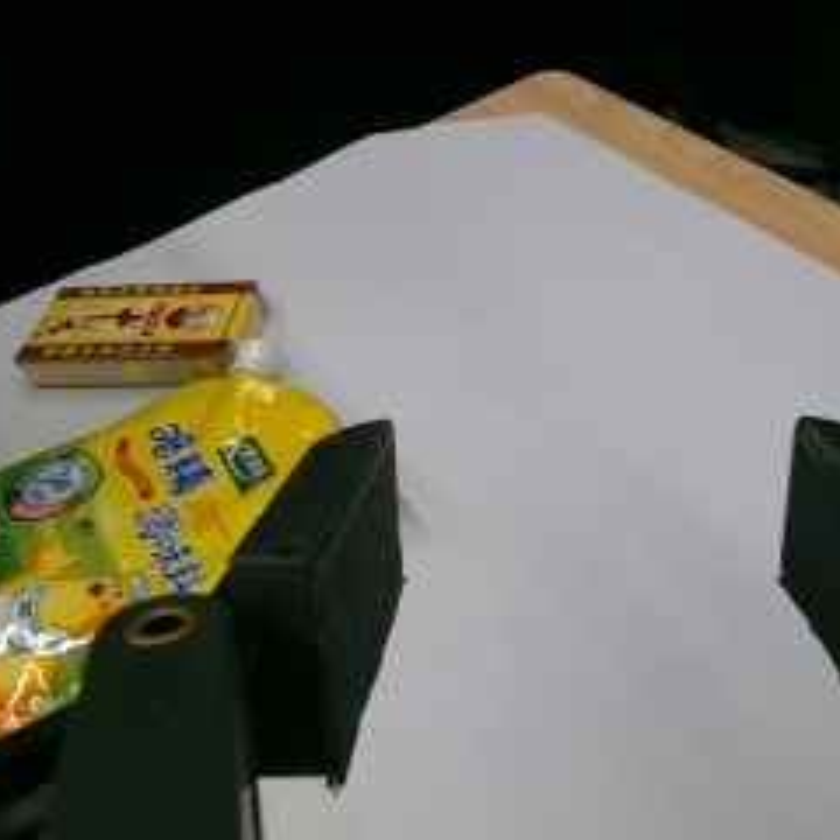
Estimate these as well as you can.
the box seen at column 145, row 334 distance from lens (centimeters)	40.6
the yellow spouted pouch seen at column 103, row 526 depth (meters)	0.333
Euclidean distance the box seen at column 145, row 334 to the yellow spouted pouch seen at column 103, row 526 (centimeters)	12.0
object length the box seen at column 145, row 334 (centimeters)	12.7
